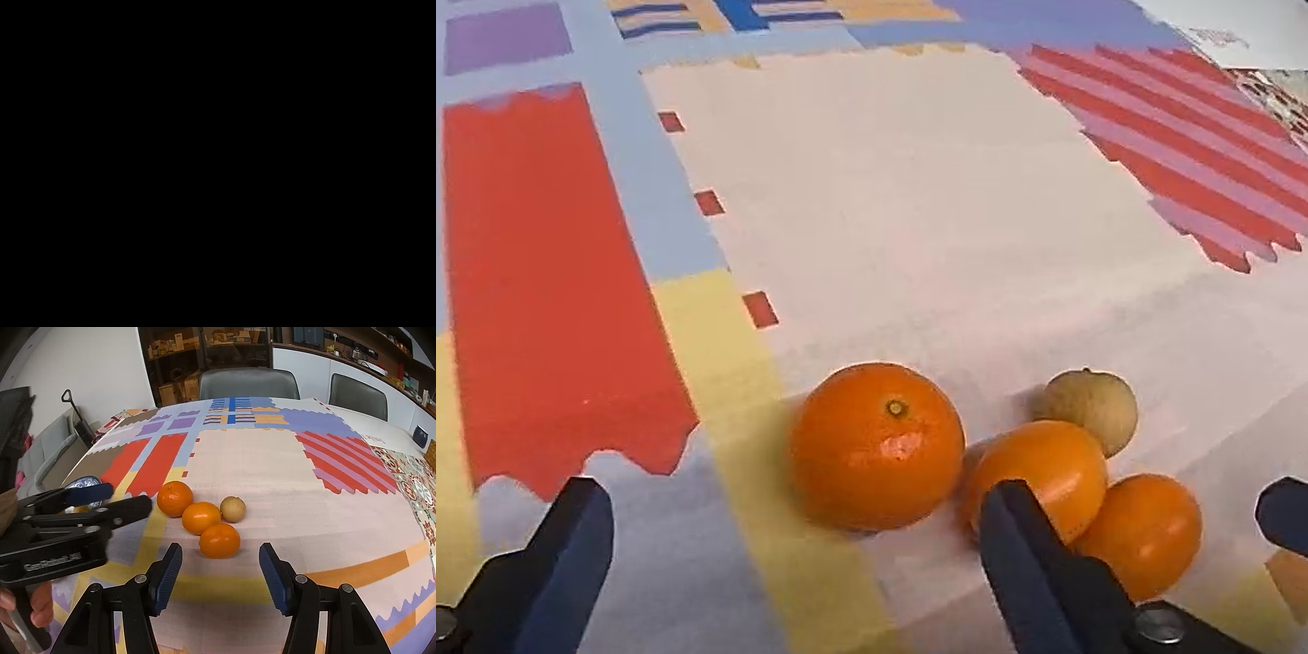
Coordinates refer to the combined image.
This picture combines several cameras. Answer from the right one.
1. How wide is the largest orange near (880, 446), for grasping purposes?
1.6 inches
